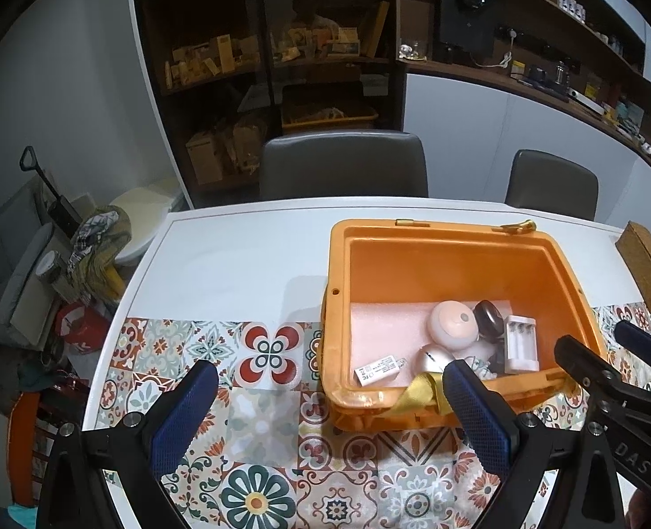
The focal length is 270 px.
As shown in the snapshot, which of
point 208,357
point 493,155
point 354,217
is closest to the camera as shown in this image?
point 208,357

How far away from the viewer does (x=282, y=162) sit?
1.861 ft

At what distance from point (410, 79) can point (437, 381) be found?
0.834 meters

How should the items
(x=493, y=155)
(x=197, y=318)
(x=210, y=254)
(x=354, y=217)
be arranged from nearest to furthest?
1. (x=197, y=318)
2. (x=210, y=254)
3. (x=354, y=217)
4. (x=493, y=155)

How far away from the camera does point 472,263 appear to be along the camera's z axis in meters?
0.305

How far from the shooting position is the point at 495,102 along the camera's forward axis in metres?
0.687

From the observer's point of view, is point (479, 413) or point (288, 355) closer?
point (479, 413)

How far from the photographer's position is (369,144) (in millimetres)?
558

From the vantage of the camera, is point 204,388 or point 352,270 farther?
point 352,270

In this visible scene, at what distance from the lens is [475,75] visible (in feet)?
2.111

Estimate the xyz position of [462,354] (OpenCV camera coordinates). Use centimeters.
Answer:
(18.0, 11.7, 31.5)

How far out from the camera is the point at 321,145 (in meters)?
0.558

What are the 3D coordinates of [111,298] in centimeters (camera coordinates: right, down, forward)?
(-96.5, 13.0, 94.9)

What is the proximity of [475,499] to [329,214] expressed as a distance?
0.534 m

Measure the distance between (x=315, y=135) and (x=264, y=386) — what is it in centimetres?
50.1

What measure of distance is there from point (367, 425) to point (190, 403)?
24.2cm

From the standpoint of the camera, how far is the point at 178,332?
0.376 m

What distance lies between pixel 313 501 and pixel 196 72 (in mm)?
1182

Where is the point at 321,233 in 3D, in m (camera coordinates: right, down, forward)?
(-0.007, -0.057, 0.501)

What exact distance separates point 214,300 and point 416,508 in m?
0.412

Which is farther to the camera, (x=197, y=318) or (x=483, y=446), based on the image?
(x=197, y=318)

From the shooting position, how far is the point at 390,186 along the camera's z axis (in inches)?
23.54

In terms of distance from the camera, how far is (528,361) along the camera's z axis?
250 mm
